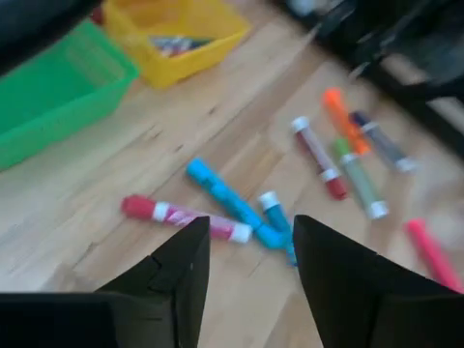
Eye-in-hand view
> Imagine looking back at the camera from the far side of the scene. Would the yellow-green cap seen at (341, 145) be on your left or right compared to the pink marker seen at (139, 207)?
left
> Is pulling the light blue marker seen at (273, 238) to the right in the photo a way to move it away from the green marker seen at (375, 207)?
no
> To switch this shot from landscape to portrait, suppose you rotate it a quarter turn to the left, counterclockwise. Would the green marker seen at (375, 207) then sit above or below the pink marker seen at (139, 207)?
above
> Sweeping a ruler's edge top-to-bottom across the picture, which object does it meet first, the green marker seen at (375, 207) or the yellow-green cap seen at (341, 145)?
the yellow-green cap
